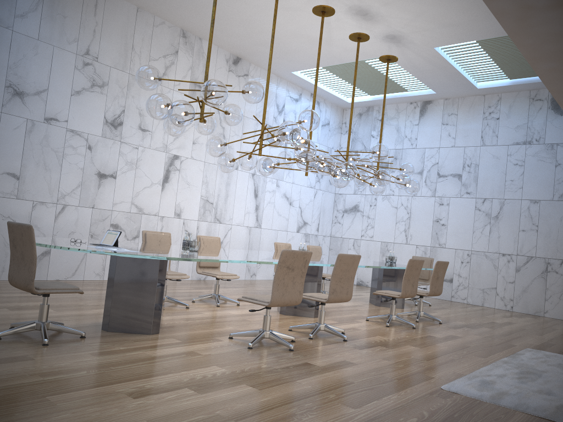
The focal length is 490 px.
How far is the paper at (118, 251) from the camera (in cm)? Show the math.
Edge pixels: (106, 250), (133, 251)
True span ≈ 24.2 cm
Span in pixels = sqrt((133 - 106)^2 + (251 - 250)^2) = 27 px
Distance from the camera = focal length * true span / span in pixels = 490 * 24.2 / 27 = 439.2 cm
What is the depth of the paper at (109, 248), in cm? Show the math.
Edge pixels: (87, 246), (129, 250)
True span ≈ 38.9 cm
Span in pixels = sqrt((129 - 87)^2 + (250 - 246)^2) = 42 px
Distance from the camera = focal length * true span / span in pixels = 490 * 38.9 / 42 = 453.8 cm
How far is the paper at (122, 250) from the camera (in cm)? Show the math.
Edge pixels: (102, 250), (138, 251)
True span ≈ 32.8 cm
Span in pixels = sqrt((138 - 102)^2 + (251 - 250)^2) = 36 px
Distance from the camera = focal length * true span / span in pixels = 490 * 32.8 / 36 = 446.4 cm
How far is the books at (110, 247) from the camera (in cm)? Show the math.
Edge pixels: (94, 245), (123, 248)
True span ≈ 27.0 cm
Span in pixels = sqrt((123 - 94)^2 + (248 - 245)^2) = 29 px
Distance from the camera = focal length * true span / span in pixels = 490 * 27.0 / 29 = 456.2 cm
